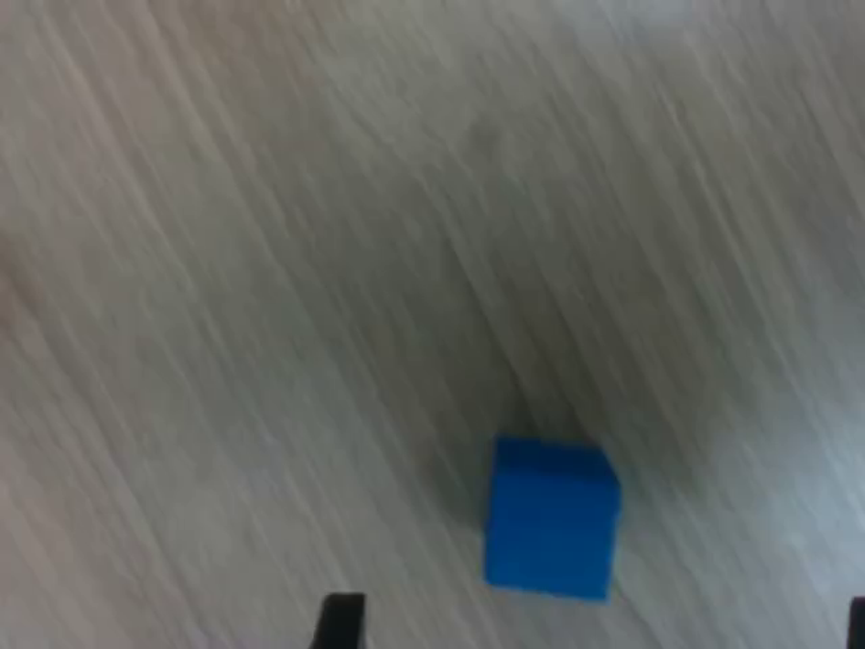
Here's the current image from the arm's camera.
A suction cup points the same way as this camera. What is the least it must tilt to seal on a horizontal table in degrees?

10°.

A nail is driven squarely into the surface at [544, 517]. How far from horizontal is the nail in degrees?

88°.

